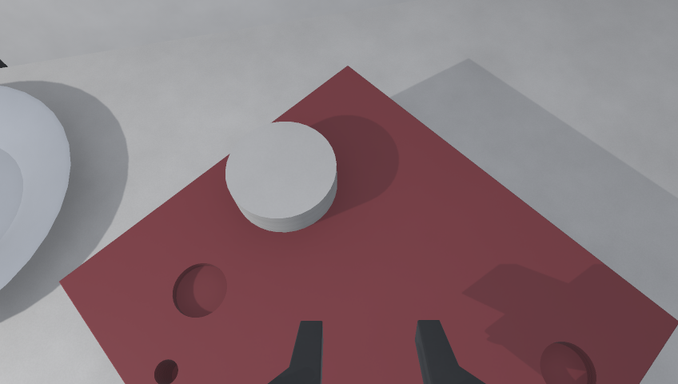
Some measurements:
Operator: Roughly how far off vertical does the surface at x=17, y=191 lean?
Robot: 90°
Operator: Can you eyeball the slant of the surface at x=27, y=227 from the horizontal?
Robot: 22°
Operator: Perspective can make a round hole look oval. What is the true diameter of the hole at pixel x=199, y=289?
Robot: 2.3 cm
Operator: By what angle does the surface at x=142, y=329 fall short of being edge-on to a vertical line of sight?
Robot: 90°
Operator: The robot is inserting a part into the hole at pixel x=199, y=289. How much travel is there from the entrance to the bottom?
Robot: 0.4 cm
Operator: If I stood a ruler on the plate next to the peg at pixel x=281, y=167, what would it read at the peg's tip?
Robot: 1.7 cm
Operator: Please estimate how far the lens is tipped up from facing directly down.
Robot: 26°
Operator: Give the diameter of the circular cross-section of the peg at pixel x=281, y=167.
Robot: 5.0 cm
